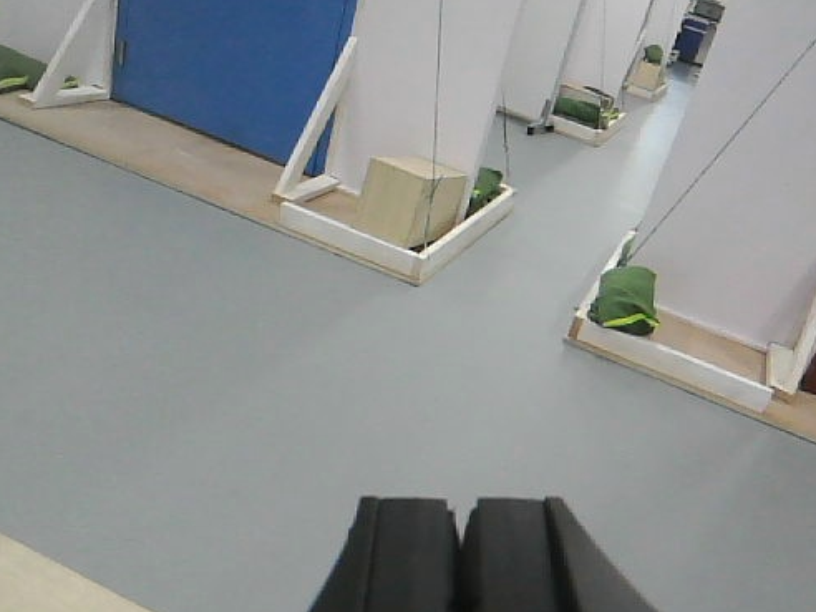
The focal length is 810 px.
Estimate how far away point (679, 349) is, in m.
2.67
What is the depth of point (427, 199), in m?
2.65
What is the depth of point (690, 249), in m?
2.81
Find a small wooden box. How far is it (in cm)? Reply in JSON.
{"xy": [413, 198], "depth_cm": 260.7}
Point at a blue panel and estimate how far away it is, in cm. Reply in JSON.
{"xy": [238, 43], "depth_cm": 310.0}
